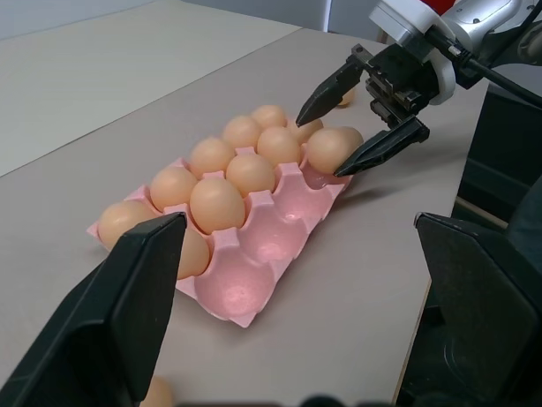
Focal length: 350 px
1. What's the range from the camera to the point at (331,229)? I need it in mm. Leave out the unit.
289
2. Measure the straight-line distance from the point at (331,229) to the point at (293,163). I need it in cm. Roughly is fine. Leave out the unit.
6
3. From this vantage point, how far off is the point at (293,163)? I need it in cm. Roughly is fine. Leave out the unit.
29
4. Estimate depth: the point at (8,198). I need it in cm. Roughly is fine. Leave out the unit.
29
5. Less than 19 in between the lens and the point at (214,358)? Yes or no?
yes
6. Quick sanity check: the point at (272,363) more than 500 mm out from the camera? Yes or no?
no
